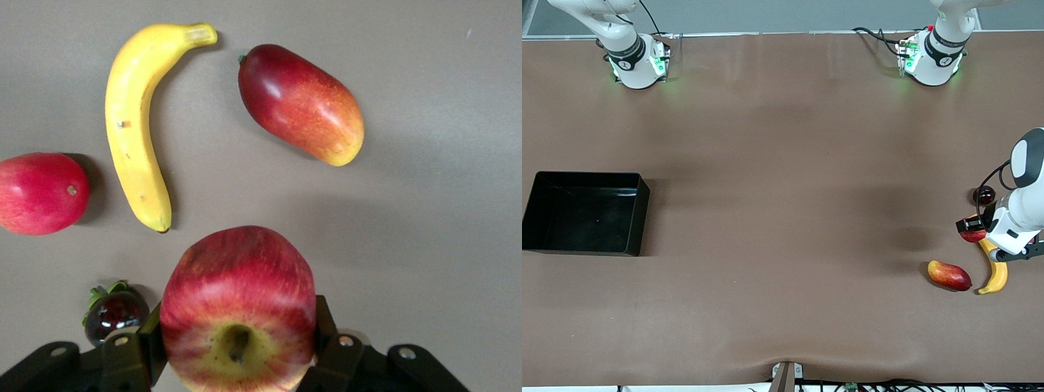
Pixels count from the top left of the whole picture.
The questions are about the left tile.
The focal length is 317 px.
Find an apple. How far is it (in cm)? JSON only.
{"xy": [237, 303], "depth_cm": 11.5}
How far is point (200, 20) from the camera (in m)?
0.278
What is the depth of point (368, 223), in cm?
31.9
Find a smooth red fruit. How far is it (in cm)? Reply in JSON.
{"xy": [41, 194], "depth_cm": 25.8}
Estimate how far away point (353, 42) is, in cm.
27.6
